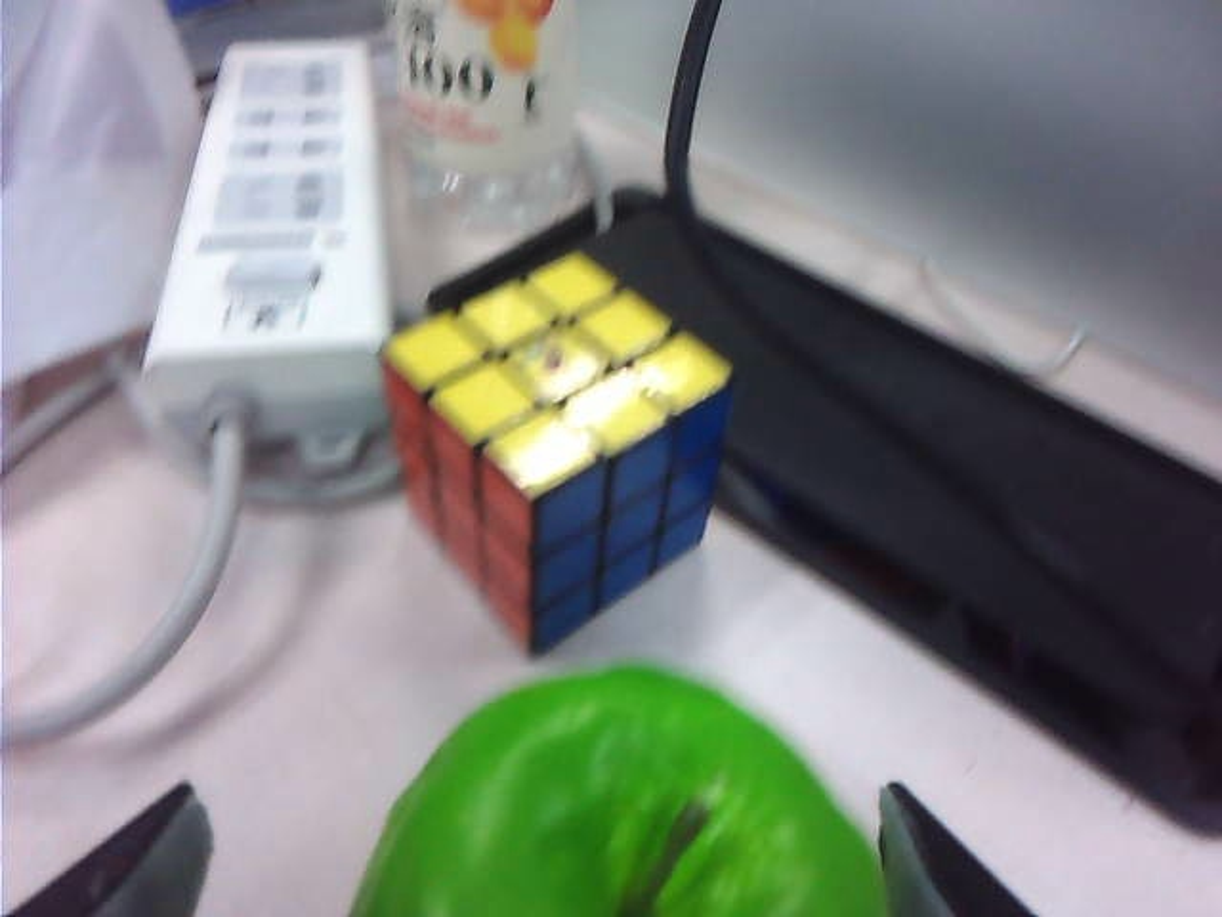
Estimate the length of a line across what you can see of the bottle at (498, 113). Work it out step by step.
Physical size ≈ 5.8 cm
Endpoints: (403, 113), (573, 113)
Size in the image = 573 - 403 = 170 px
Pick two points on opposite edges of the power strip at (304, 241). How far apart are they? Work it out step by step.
Physical size ≈ 5.5 cm
Endpoints: (178, 234), (384, 246)
Size in the image = √((384 - 178)² + (246 - 234)²) = 206 px
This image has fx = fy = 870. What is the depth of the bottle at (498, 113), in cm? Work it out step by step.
Depth = focal length · physical size / size in the image = 870 · 5.8 / 170 = 29.7 cm
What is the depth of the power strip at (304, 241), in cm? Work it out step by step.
Depth = focal length · physical size / size in the image = 870 · 5.5 / 206 = 23.2 cm
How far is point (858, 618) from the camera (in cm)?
21.8
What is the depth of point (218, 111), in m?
0.293
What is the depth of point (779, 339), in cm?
28.3
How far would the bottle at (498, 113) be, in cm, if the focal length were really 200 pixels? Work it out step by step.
Depth = focal length · physical size / size in the image = 200 · 5.8 / 170 = 6.8 cm
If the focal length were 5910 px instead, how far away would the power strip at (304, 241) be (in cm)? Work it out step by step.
Depth = focal length · physical size / size in the image = 5910 · 5.5 / 206 = 157.8 cm
